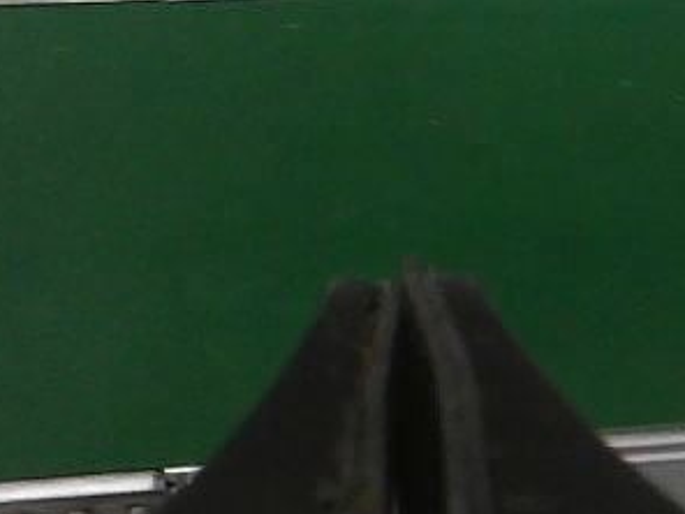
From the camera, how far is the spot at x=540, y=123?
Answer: Maybe 0.340 m.
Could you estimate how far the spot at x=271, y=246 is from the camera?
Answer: About 0.319 m from the camera.
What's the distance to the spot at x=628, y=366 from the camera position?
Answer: It's 0.304 m away.
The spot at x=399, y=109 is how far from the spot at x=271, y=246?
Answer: 0.060 m or so.
